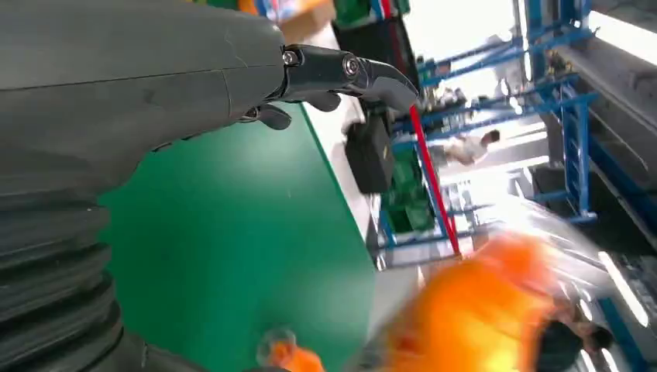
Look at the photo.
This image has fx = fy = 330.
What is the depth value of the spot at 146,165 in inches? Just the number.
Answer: 15.9
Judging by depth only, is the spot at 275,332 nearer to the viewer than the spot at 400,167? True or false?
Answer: True.
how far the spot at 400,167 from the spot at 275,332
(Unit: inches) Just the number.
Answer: 93.2
